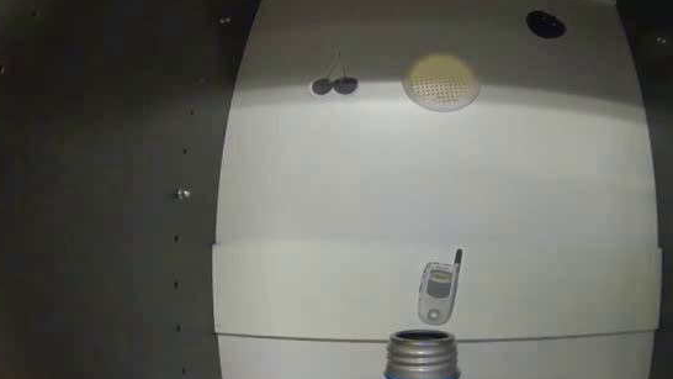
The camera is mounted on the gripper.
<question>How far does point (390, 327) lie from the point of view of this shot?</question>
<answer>24.3 cm</answer>
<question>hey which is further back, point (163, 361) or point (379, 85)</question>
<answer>point (379, 85)</answer>
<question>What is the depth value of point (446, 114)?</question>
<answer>28.3 cm</answer>
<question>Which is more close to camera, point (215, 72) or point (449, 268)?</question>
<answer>point (449, 268)</answer>
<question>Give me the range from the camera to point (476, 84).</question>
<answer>28.7 cm</answer>
